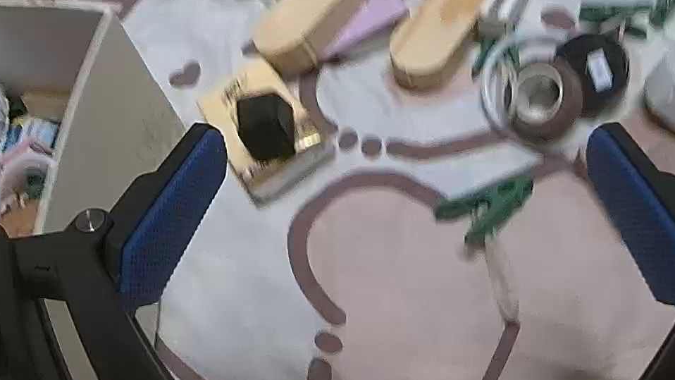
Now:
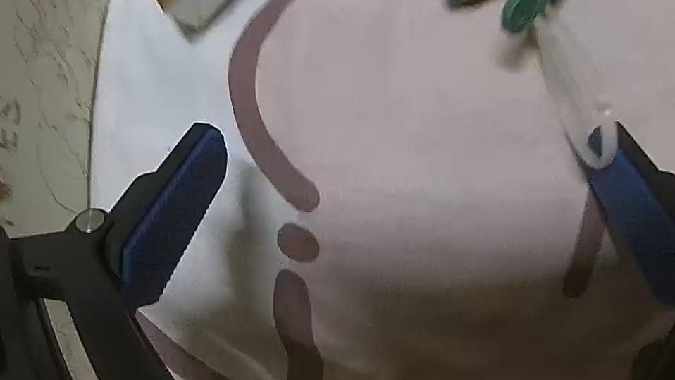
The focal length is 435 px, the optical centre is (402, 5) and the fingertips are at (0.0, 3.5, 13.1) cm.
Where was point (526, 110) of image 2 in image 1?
[474, 284]
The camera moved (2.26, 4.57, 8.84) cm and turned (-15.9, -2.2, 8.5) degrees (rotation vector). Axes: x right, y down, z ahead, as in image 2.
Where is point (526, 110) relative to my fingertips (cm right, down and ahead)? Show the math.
In image 1: (474, 284)
Lens distortion: too large to triangulate
Depth ~ 11.6 cm
Right of the camera ~ 3.5 cm
Down from the camera ~ 2.9 cm
From the fingertips = (right, down, depth) - fingertips = (3.5, 2.9, 11.6) - (0.0, 3.5, 13.1) = (3.5, -0.6, -1.5) cm
Between the fingers? maybe
